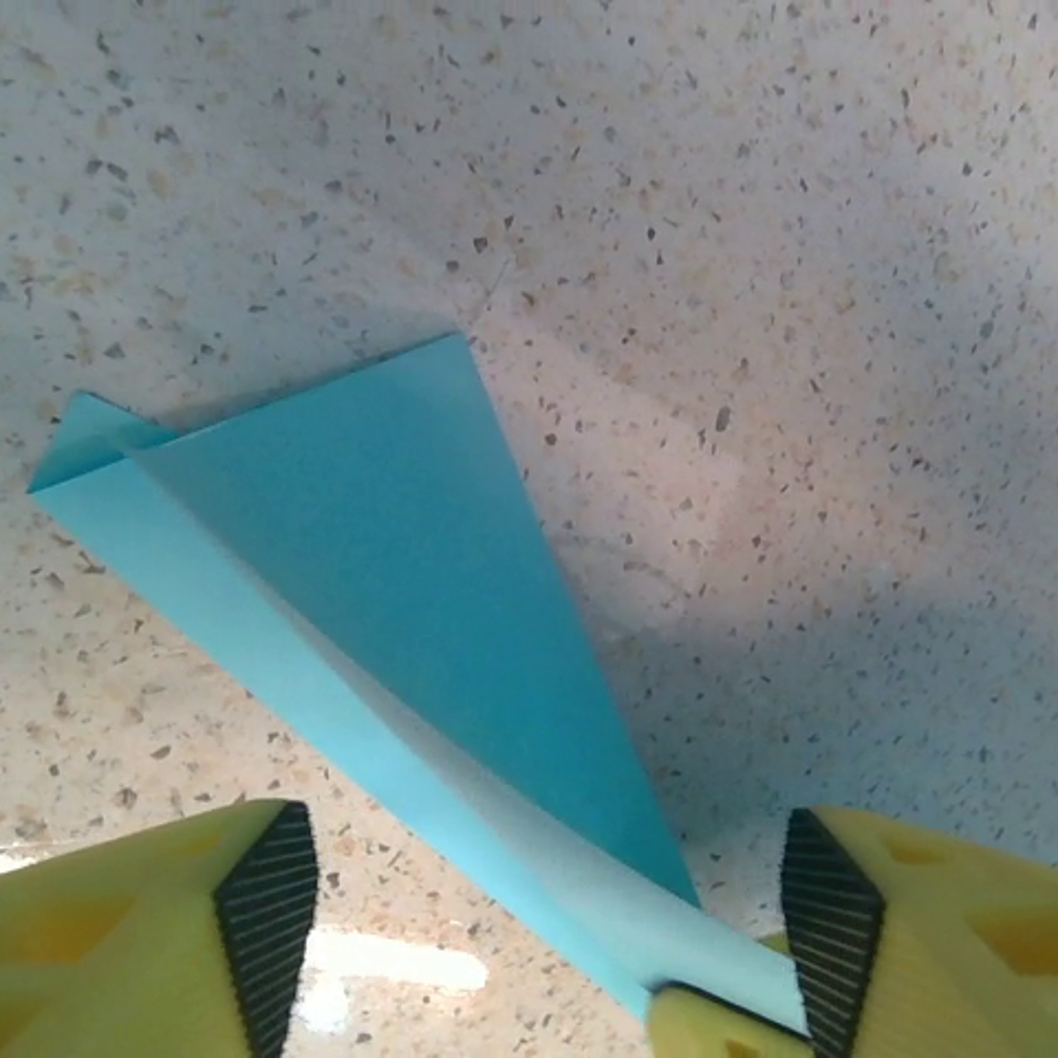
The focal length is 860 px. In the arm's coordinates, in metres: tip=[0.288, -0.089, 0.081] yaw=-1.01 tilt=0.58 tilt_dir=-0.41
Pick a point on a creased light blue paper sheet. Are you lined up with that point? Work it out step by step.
Creased light blue paper sheet: at (340, 538)
Going straight down, the gripper lands at: (369, 667)
Error right in the image ~ -0.004 m
Error up in the image ~ 0.022 m
Image right, in the arm's axes = (cos(yaw), sin(yaw)) = (cos(-1.01), sin(-1.01)) = (0.532, -0.847)
Image up, in the arm's axes = (-sin(yaw), cos(yaw)) = (0.847, 0.532)
Move = error right * image right + error up * image up = -0.004 * (0.532, -0.847) + 0.022 * (0.847, 0.532) = (0.017, 0.015) m
Target = tip + move = (0.288, -0.089) + (0.017, 0.015) = (0.305, -0.074) m
Distance to move = sqrt(0.017**2 + 0.015**2) = 0.023 m
Lined up (within 0.02 m)? 0.023 >= 0.02, so no
